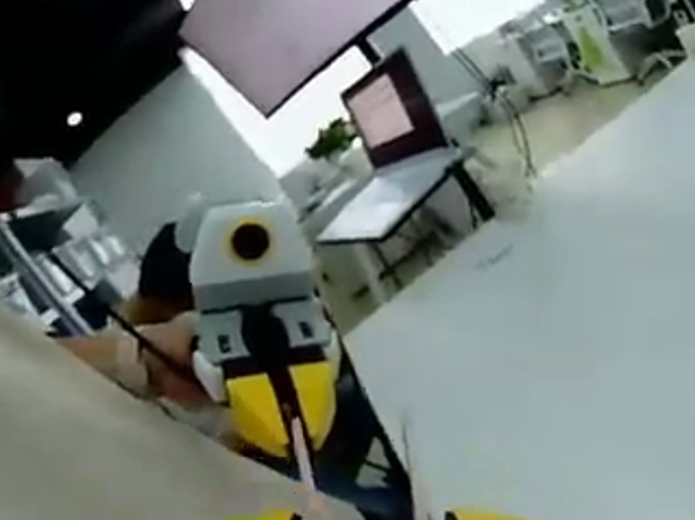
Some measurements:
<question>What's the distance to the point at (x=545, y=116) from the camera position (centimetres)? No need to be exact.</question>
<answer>371</answer>
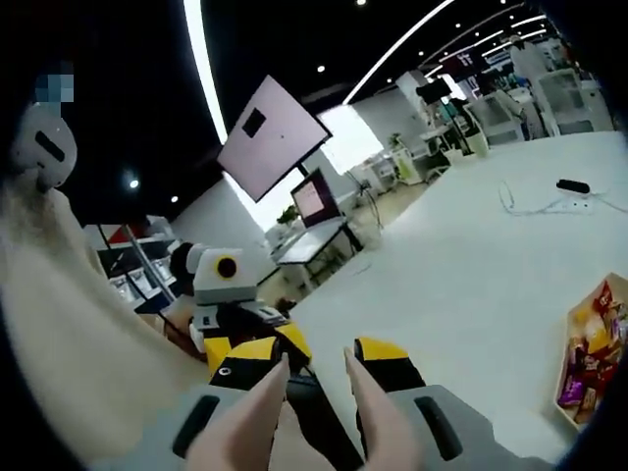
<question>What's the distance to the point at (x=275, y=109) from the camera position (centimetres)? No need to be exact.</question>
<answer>63</answer>
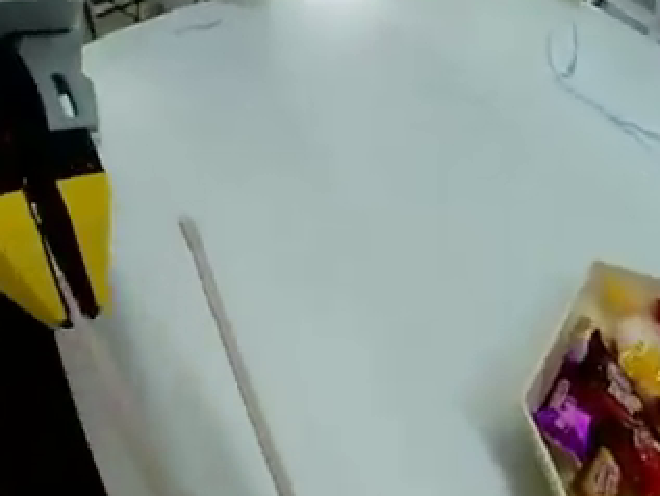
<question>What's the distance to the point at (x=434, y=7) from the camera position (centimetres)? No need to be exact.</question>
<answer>61</answer>
